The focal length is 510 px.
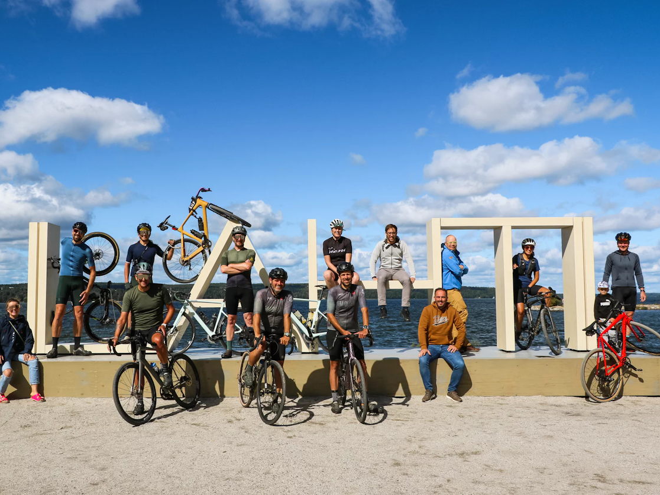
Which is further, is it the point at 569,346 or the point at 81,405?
the point at 569,346

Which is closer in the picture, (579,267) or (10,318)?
(10,318)

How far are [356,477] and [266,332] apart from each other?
2665 mm

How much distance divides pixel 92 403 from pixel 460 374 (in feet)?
18.1

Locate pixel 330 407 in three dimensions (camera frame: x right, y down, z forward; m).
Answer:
(0.01, 2.26, 7.25)

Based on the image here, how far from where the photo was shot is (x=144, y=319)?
6.77 m

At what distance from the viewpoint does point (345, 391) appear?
6.99 meters

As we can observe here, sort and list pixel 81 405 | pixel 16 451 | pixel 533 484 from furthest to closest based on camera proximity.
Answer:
pixel 81 405 → pixel 16 451 → pixel 533 484

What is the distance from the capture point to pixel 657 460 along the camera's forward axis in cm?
513

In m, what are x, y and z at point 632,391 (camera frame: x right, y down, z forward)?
(4.67, 2.22, 8.09)

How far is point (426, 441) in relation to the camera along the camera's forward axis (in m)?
5.69

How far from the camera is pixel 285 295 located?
6.87 metres

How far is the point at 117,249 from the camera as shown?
942 centimetres

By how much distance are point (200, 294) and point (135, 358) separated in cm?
264

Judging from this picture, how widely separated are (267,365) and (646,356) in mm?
6176

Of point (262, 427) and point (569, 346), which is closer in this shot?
point (262, 427)

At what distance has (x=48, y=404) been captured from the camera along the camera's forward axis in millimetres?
7586

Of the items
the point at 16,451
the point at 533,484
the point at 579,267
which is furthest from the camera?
the point at 579,267

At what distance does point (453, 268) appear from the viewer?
8647 mm

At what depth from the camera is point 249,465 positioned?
4892 mm

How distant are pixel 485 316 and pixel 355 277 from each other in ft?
227

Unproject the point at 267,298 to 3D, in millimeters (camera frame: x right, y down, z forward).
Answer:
(-829, 683, 6790)

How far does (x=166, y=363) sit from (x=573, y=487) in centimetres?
505
